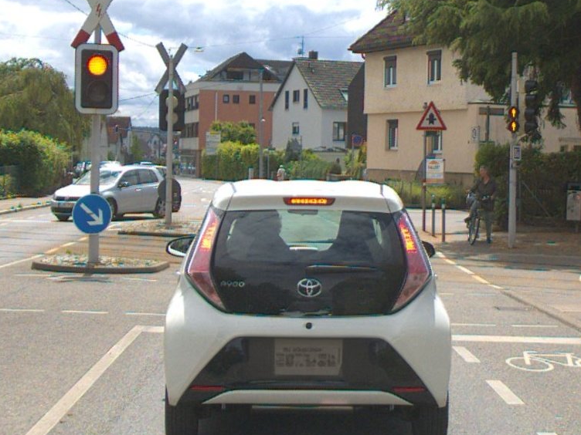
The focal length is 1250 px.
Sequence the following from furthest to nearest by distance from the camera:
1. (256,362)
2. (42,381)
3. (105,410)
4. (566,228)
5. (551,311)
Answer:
(566,228), (551,311), (42,381), (105,410), (256,362)

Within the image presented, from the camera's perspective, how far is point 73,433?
7380mm

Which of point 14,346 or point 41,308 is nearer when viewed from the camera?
point 14,346

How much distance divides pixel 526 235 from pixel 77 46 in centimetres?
1389

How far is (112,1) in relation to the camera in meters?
19.0

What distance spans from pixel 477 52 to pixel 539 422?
2316 cm

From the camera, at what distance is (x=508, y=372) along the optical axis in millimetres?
9996

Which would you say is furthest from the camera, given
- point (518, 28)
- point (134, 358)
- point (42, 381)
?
point (518, 28)

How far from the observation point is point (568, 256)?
25229 millimetres

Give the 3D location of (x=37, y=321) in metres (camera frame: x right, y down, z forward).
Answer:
(-2.57, 1.00, 12.79)

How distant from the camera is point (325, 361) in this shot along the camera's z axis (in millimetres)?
6786

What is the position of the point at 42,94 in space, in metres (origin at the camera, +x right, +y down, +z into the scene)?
(-15.07, -7.14, 76.03)

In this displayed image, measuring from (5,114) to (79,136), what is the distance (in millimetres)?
5579

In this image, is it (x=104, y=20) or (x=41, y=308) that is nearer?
(x=41, y=308)

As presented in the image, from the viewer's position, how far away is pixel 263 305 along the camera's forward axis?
267 inches

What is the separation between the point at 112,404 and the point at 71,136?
65.9 meters

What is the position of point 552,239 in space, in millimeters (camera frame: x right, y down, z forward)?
(5975, 484, 28331)

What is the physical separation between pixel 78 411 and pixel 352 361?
2.19 m

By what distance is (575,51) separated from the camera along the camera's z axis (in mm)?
29293

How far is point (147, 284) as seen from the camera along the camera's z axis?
17.0m

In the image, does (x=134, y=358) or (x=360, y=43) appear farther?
(x=360, y=43)

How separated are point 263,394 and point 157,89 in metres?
25.3

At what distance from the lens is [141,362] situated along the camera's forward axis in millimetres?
10012
